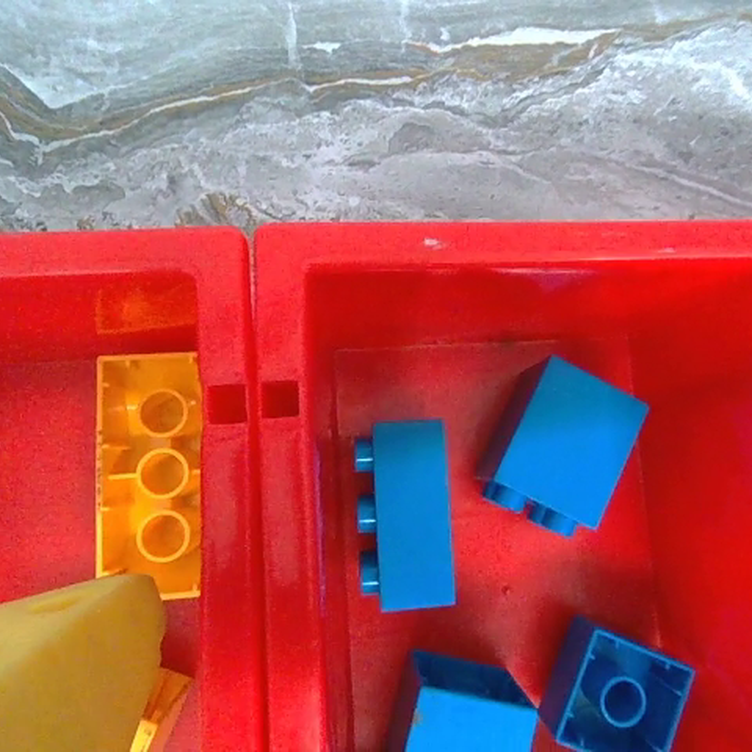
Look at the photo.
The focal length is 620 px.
Would you say the orange-yellow lego at (151, 478) is less than 300 mm from the gripper's fingertips? Answer: yep
If I want the fingers aimed exactly at the red tray at (279, 517), how do I shift them without going forward? Answer: left by 34 mm; up by 1 mm
how much further does the gripper need to advance to be level with the red tray at (279, 517) Answer: about 20 mm
